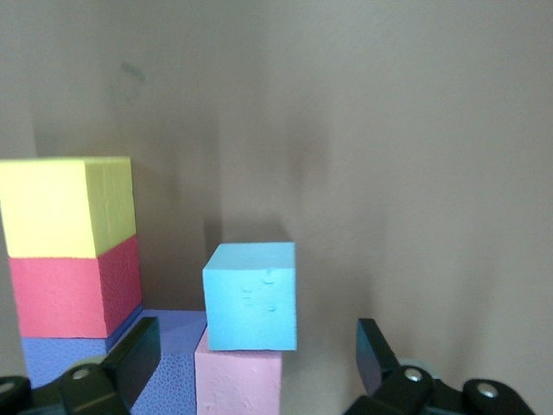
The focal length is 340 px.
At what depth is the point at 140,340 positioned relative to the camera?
0.424 feet

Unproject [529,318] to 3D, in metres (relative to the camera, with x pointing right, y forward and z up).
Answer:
(0.207, 0.275, -0.089)

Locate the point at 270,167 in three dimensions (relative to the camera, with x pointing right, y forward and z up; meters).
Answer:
(-0.006, 0.258, 0.034)

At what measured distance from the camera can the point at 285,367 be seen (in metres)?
0.291

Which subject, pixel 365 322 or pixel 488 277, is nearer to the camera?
pixel 365 322

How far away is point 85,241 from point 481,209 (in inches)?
11.25

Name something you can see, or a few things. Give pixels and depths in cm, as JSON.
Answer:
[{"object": "yellow foam cube", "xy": [68, 207], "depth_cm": 20.6}, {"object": "red foam cube", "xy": [73, 294], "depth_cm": 21.7}]

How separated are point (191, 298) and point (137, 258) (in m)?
0.055

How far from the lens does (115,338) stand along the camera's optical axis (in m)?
0.236

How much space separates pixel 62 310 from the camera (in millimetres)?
219

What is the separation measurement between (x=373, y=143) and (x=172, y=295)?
0.670ft

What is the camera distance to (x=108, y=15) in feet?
0.786

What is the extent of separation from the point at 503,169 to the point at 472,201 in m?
0.032

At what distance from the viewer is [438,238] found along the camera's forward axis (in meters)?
0.264

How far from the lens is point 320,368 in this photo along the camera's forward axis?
29.0 cm

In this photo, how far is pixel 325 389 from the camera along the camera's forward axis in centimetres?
29.4

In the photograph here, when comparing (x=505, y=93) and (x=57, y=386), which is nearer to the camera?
(x=57, y=386)

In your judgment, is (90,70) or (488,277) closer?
(90,70)
